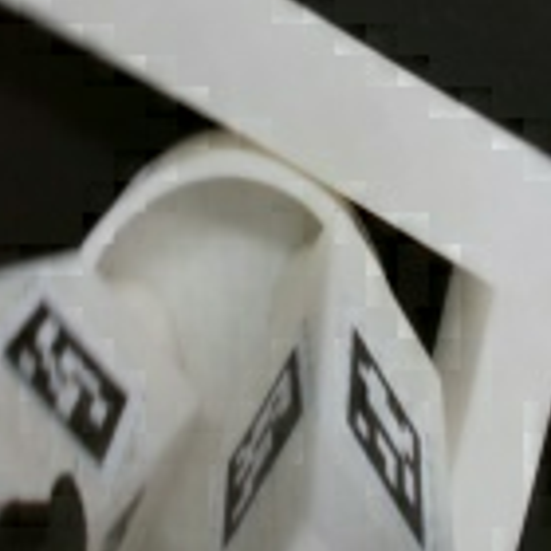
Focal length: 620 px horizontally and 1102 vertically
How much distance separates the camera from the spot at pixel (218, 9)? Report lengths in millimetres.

141

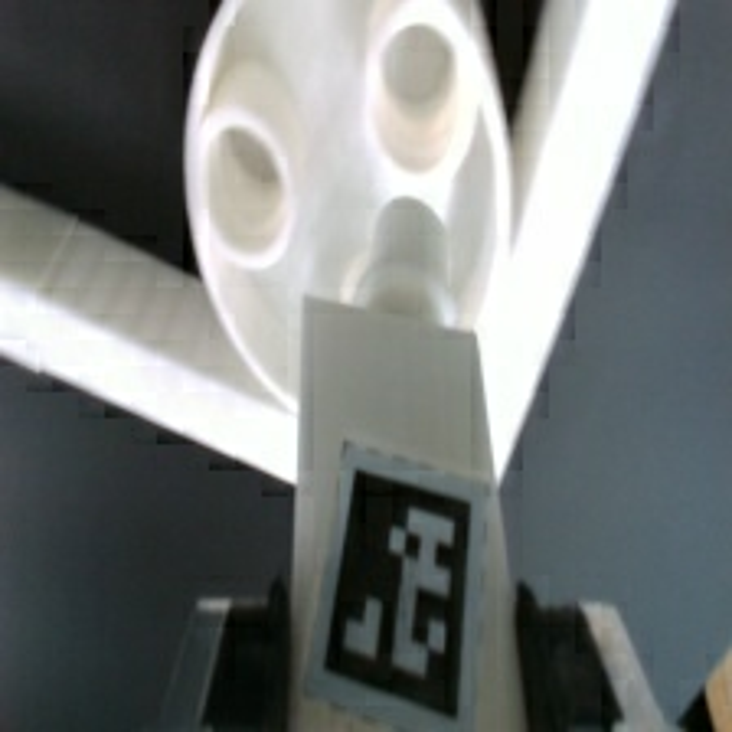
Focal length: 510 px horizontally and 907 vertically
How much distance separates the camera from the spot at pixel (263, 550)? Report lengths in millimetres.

272

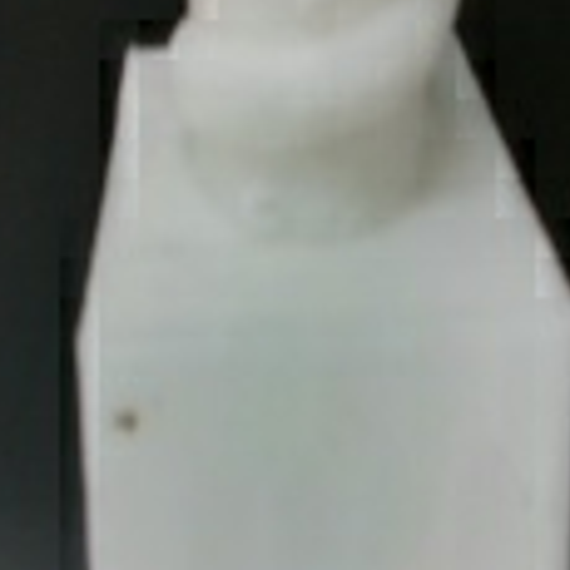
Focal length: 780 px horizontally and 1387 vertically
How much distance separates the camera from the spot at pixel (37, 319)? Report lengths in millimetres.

97

